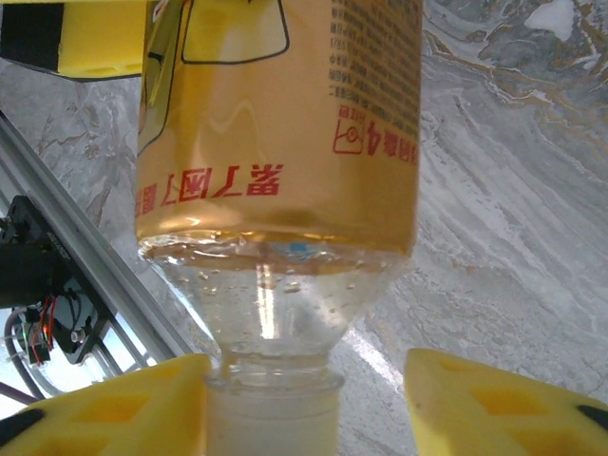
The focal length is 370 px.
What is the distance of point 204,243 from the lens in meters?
0.07

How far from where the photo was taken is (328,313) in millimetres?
78

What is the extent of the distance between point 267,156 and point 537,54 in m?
0.18

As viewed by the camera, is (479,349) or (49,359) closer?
(479,349)

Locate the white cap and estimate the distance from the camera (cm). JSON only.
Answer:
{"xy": [271, 418], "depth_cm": 7.5}

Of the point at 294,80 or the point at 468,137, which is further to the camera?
the point at 468,137

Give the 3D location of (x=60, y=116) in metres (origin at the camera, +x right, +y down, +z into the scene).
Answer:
(-0.255, -0.117, 0.383)

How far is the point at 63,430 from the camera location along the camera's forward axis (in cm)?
5.8

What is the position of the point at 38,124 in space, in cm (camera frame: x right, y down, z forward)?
(-29.4, -11.4, 40.5)

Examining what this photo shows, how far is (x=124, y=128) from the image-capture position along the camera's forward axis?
0.33m

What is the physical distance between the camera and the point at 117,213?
33.3cm

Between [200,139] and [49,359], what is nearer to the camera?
[200,139]

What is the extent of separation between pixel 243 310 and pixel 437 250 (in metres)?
0.15

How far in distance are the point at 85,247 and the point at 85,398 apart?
339 millimetres

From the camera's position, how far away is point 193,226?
0.07 metres

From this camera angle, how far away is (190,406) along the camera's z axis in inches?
2.95

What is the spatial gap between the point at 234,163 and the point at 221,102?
1.2 cm

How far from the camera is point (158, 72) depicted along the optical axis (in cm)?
7.5
